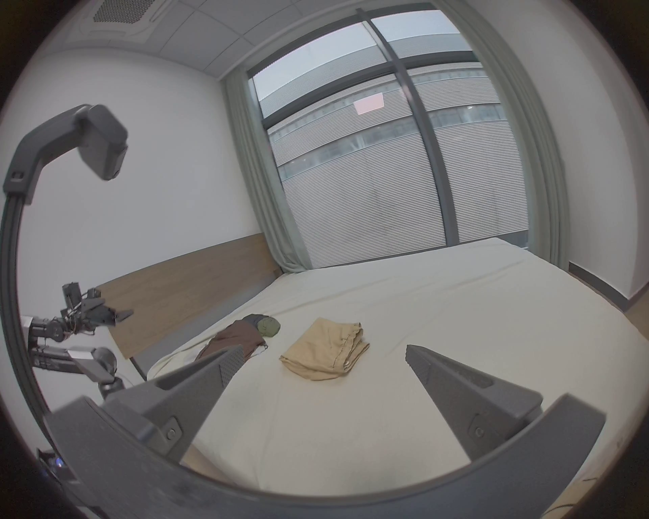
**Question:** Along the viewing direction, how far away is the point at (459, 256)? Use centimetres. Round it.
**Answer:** It's about 94 centimetres away.

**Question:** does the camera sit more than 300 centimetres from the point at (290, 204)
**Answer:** No

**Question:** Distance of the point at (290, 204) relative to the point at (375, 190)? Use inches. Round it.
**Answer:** About 32 inches apart.

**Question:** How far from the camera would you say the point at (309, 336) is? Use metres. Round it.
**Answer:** Estimated at 0.60 metres.

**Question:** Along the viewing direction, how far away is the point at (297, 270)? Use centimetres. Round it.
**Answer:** 167 centimetres.

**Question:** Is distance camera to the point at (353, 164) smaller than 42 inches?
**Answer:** No

